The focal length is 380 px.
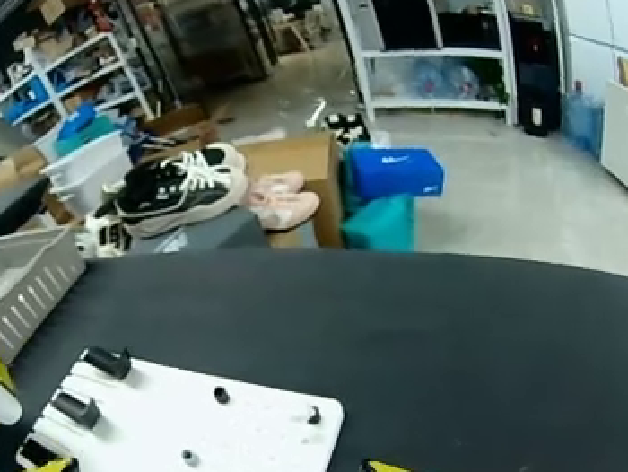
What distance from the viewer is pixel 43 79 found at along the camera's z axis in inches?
125.30

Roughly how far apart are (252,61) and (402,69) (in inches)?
102.50

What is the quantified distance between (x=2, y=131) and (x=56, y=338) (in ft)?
14.361

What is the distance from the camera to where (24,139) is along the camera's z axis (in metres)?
3.355

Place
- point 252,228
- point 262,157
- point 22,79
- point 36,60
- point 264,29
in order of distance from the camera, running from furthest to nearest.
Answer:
point 264,29, point 22,79, point 36,60, point 262,157, point 252,228

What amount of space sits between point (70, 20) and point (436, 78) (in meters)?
3.306

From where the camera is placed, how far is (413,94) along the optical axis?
293.4 cm

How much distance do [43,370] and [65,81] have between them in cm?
420.6

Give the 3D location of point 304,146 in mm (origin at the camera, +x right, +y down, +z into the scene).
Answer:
(-25, -327, 1358)

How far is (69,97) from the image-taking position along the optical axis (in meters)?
3.355

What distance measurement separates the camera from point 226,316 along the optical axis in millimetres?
379

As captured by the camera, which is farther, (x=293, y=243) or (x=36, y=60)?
(x=36, y=60)

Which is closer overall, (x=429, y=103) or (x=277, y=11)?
(x=429, y=103)

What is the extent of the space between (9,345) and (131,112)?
3.654 meters

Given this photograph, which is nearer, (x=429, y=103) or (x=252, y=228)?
(x=252, y=228)

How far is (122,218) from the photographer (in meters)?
0.768

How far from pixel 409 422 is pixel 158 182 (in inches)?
28.71

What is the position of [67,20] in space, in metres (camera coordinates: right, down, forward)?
(-2.151, -2.337, 2.746)

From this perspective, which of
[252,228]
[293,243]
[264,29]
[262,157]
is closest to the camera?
[252,228]

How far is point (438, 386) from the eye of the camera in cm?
27.6

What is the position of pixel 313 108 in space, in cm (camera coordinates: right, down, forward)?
(4.1, -121.0, 346.6)

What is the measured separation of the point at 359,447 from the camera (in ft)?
0.799

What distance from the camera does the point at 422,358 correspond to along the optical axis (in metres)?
0.301
